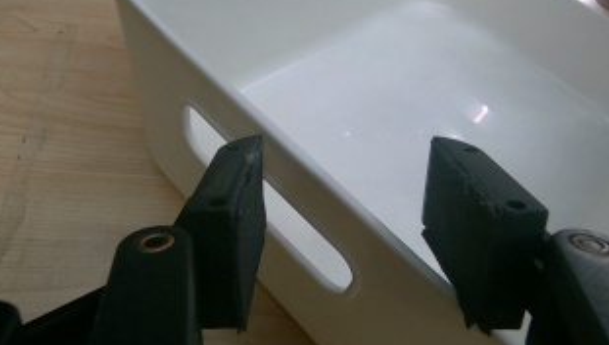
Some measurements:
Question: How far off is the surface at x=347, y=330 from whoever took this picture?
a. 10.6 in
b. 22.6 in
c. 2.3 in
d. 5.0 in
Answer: d

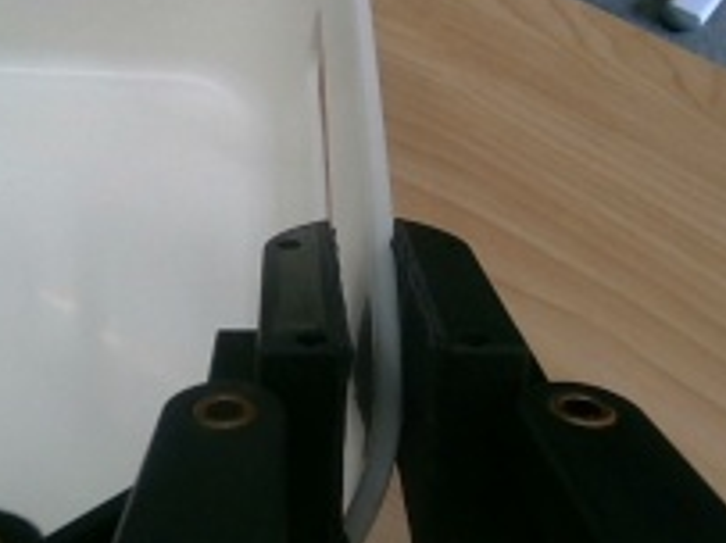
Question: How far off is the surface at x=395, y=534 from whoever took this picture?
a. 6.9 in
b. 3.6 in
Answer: a

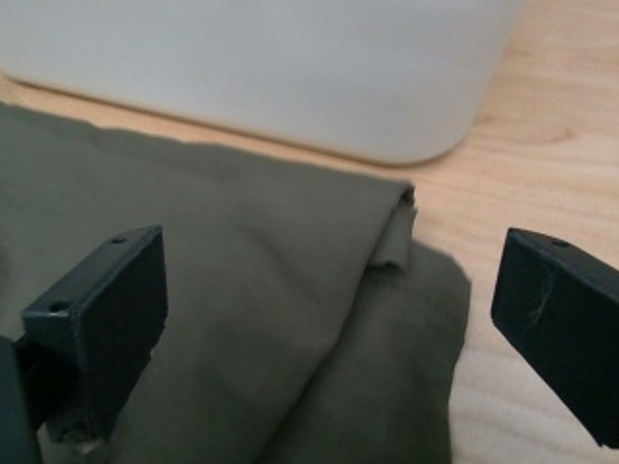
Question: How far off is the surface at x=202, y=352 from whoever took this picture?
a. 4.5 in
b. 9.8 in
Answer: a

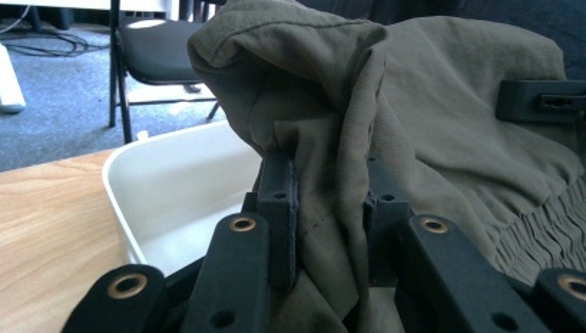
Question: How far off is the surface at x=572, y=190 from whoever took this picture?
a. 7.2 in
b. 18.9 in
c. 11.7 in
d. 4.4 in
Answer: a

